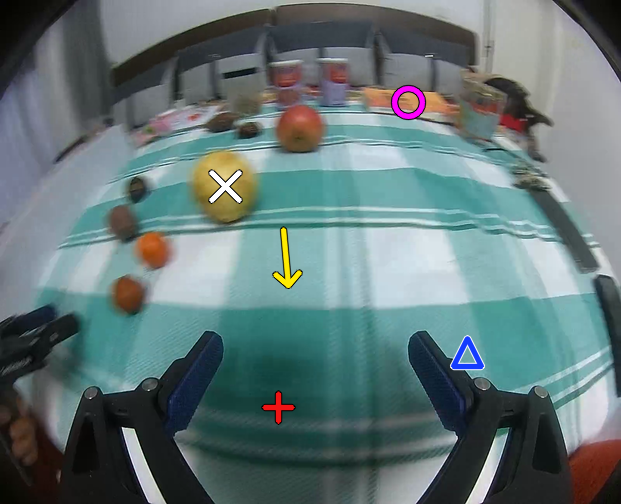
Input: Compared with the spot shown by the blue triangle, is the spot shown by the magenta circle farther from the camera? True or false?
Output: True
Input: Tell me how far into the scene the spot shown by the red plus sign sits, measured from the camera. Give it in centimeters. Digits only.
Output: 11.9
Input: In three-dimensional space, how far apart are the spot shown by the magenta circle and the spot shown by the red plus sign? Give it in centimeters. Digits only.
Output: 58.5
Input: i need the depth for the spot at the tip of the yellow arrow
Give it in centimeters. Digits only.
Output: 17.0
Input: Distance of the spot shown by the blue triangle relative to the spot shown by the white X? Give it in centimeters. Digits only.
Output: 21.4
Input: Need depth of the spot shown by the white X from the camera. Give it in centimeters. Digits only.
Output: 17.0
